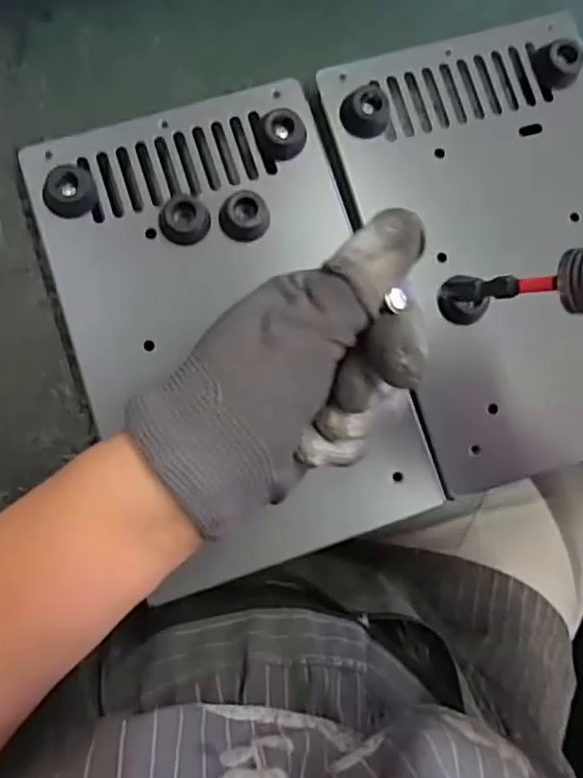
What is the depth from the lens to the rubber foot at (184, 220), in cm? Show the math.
Edge pixels: (158, 220), (210, 220)
Physical size across the view ~ 2.6 cm
Size in the image = 210 - 158 = 52 px
Focal length ~ 670 px
Depth = focal length * physical size / size in the image = 670 * 2.6 / 52 = 33.5 cm
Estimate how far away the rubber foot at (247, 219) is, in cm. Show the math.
Edge pixels: (244, 190), (244, 242)
Physical size across the view ~ 2.6 cm
Size in the image = 242 - 190 = 52 px
Depth = focal length * physical size / size in the image = 670 * 2.6 / 52 = 33.5 cm
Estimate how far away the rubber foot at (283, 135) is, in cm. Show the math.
Edge pixels: (280, 108), (280, 161)
Physical size across the view ~ 2.7 cm
Size in the image = 161 - 108 = 53 px
Depth = focal length * physical size / size in the image = 670 * 2.7 / 53 = 34.1 cm
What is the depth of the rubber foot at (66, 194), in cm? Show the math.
Edge pixels: (41, 192), (97, 192)
Physical size across the view ~ 2.7 cm
Size in the image = 97 - 41 = 56 px
Depth = focal length * physical size / size in the image = 670 * 2.7 / 56 = 32.3 cm
